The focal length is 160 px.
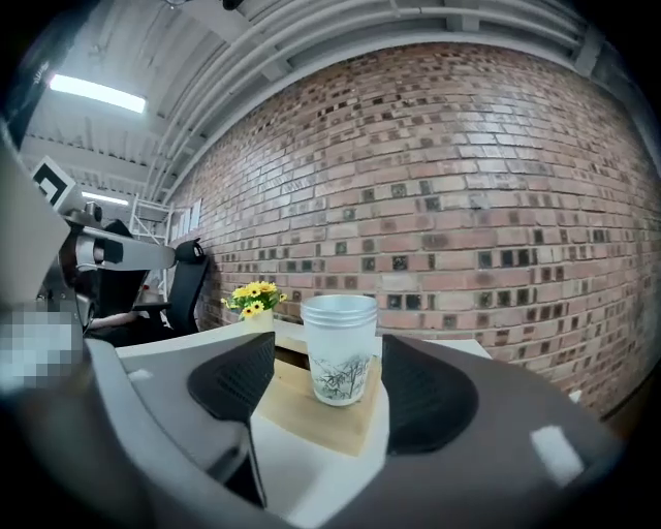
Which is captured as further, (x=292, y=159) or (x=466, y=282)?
(x=292, y=159)

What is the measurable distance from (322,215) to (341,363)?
1.649ft

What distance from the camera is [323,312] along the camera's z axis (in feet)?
0.354

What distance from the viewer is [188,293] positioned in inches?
29.10

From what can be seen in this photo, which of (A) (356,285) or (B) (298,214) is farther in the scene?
(B) (298,214)

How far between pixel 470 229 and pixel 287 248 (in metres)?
0.617

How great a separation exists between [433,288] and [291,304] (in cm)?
48.6

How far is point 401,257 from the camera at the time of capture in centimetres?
42.6

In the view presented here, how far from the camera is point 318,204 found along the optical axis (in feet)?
1.835

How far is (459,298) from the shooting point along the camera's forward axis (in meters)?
0.347

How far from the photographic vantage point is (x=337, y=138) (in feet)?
1.779

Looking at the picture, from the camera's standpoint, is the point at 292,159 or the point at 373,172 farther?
the point at 292,159

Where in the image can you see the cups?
(339,361)

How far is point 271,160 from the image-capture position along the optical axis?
70.4 cm

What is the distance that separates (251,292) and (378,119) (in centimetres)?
76.2

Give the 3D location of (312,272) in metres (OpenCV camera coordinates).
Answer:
(-0.060, 0.045, 0.553)

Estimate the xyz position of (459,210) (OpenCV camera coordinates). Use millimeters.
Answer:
(365, -139, 357)

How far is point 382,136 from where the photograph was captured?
0.462 metres
